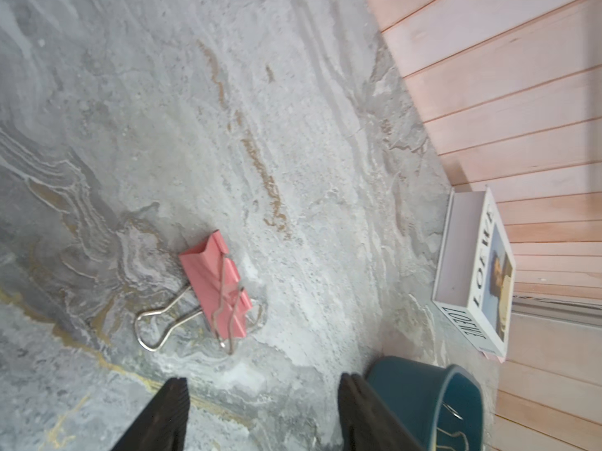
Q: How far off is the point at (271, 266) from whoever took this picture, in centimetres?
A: 18.6 cm
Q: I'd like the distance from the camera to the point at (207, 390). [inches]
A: 5.9 in
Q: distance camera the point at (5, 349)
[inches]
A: 3.5 in
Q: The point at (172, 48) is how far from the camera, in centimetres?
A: 13.6 cm
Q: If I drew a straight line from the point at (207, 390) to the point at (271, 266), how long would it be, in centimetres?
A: 7.8 cm
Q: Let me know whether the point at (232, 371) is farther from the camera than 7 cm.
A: yep
